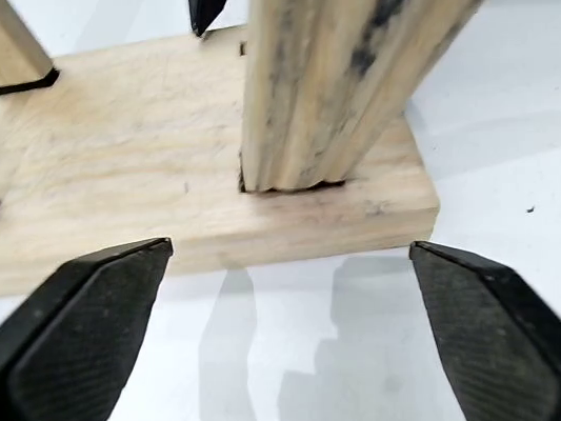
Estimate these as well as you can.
the point at (49, 326) z distance from camera: 5.5 cm.
far object the point at (325, 105) vs the point at (262, 344): The point at (262, 344).
the point at (106, 316) vs the point at (191, 319) nearer: The point at (106, 316).
the point at (309, 319) → the point at (326, 268) length: 2.2 cm.
